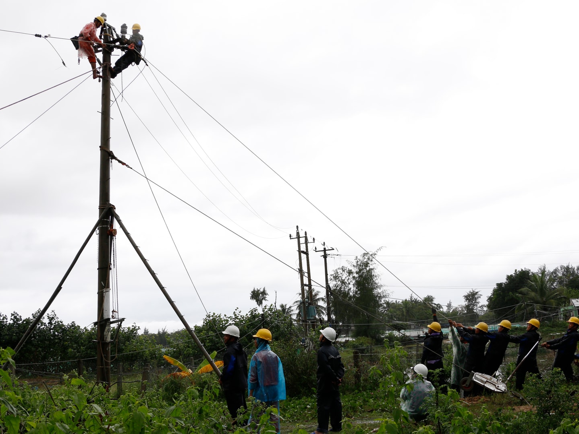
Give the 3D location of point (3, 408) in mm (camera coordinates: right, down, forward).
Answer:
(-1641, 1101, 3036)

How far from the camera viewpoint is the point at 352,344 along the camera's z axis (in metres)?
24.3

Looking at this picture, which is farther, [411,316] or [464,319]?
[411,316]

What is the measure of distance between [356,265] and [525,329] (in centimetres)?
1768

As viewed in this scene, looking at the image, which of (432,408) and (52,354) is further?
(52,354)

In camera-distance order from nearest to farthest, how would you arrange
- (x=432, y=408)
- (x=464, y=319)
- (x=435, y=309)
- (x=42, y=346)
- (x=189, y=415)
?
1. (x=189, y=415)
2. (x=432, y=408)
3. (x=435, y=309)
4. (x=42, y=346)
5. (x=464, y=319)

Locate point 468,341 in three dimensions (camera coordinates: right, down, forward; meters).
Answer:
(3.75, 2.61, 10.78)

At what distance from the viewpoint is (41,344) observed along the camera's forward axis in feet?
77.2

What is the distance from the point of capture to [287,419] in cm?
1024

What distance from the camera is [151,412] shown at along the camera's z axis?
391 centimetres

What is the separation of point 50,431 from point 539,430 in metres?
4.09

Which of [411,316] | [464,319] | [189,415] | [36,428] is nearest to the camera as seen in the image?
[36,428]

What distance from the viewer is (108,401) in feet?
14.6

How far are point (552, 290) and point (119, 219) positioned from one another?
46.5 m

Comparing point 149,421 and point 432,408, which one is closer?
point 149,421

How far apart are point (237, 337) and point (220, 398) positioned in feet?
6.05

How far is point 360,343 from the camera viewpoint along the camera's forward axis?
88.1 feet

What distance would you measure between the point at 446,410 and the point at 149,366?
1659cm

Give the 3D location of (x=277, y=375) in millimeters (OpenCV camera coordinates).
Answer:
(-181, 2328, 7630)

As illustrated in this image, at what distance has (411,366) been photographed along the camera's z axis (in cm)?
932

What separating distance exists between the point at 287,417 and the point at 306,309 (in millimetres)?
16737

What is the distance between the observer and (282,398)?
7675mm

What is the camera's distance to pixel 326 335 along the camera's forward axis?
27.3 ft
